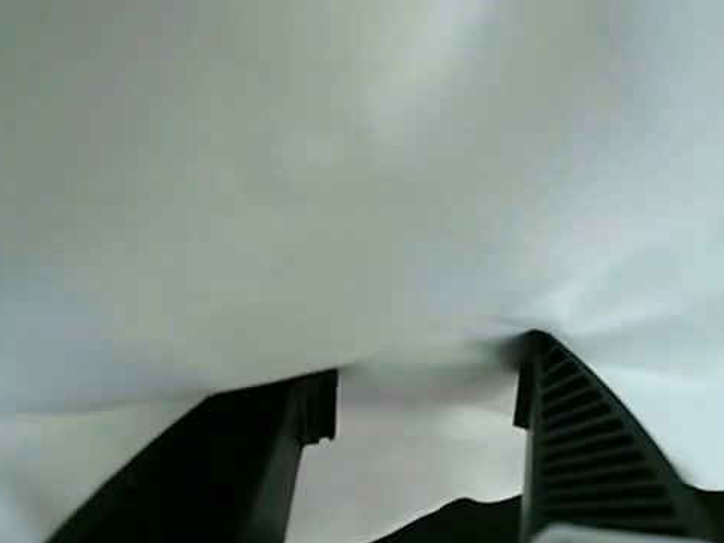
Input: quick check: the surface at (383,109) or the surface at (585,409) closer to cam?
Output: The surface at (383,109) is closer.
Input: Estimate depth: the white cloth shirt near (404,129).
Output: 4.1 inches.
Input: Q: distance between the white cloth shirt near (404,129) and the surface at (511,133)?
Output: ~0.7 inches
